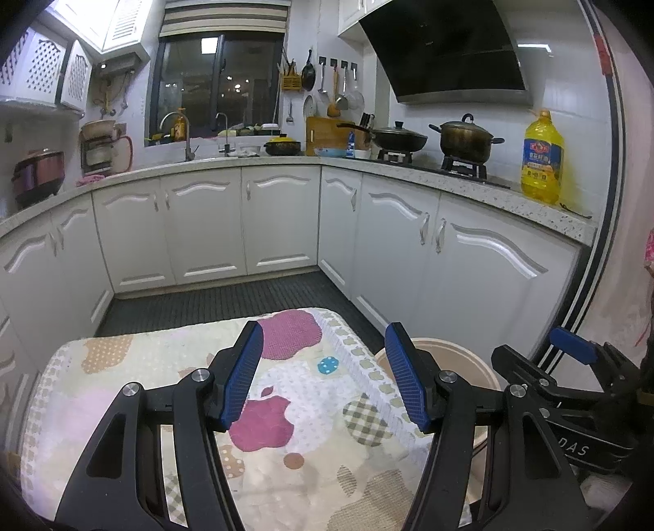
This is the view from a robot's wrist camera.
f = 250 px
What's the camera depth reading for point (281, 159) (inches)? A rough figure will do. Approximately 51 inches.
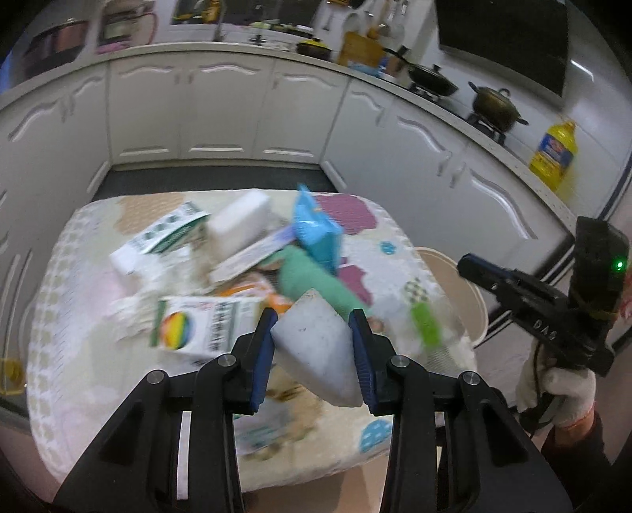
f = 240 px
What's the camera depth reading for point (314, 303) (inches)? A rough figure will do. Approximately 4 inches.
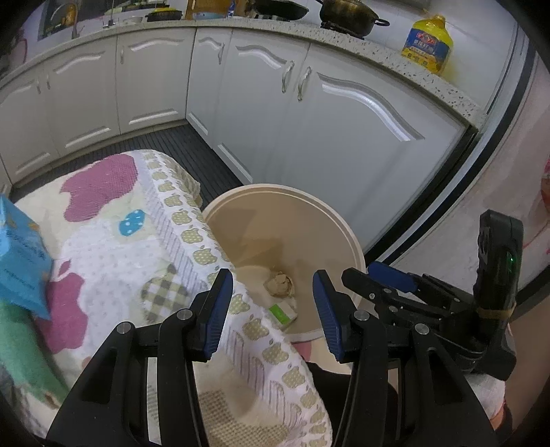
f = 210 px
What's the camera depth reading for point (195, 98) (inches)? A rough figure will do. Approximately 41 inches.
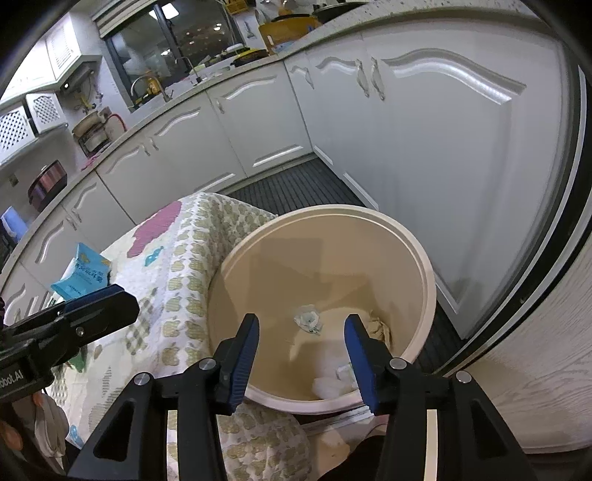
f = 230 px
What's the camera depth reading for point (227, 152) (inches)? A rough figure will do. Approximately 49 inches.
